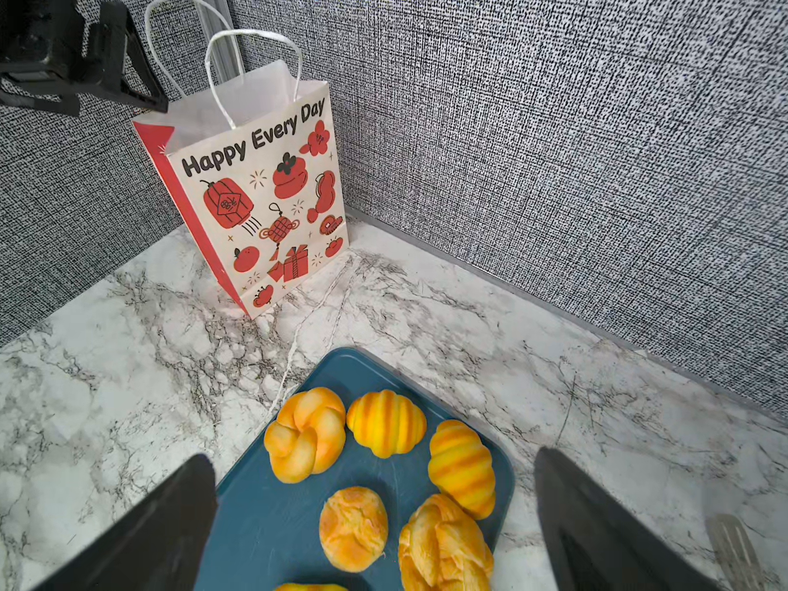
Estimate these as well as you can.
The left/right displacement of the round bun at (305, 438) relative to the tool tip is 0.079 m to the left.
Your fingertips get to the bread at (354, 522) if you move the hand 0.020 m to the left, 0.244 m down and 0.128 m forward.
The left-right offset of the blue tray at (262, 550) with respect to the end effector is 0.115 m to the left.
To be level with the round bun at (305, 438), the gripper must still advance 0.198 m.
The along-axis distance from the fingertips to the blue tray works out to 0.127 m.
In image space, the end effector points at the blue tray after moving down.
